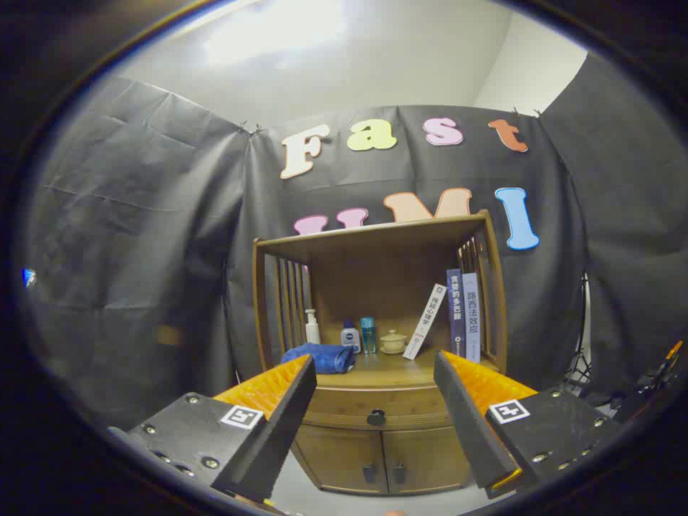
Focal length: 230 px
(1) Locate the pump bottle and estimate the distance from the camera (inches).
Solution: (312, 327), 28.9 inches
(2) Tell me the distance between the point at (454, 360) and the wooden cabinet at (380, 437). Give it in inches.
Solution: Estimated: 17.0 inches.
